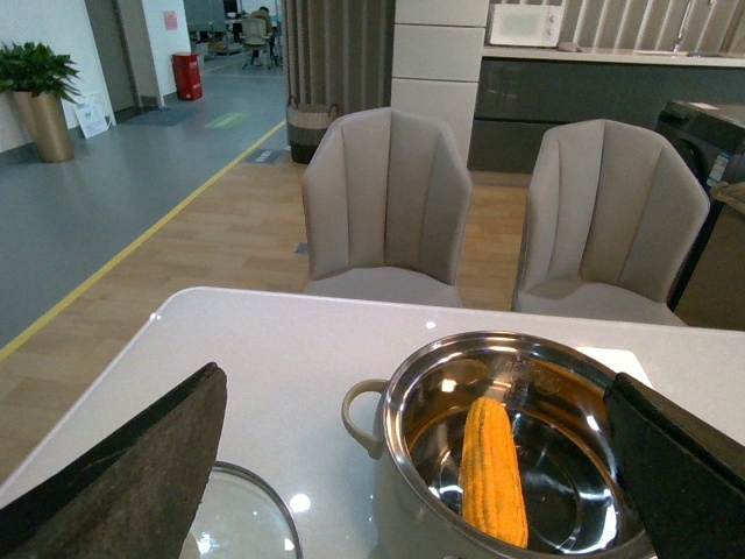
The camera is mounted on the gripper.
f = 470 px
Measured only along the gripper's pointing direction, how far away from the fingertips is the corn? -> 17.7 cm
For alignment with the corn, what lateral step should the arm take? -> 9.0 cm right
What is the vertical displacement of the corn from the gripper axis in the tool frame? -> 25.8 cm down
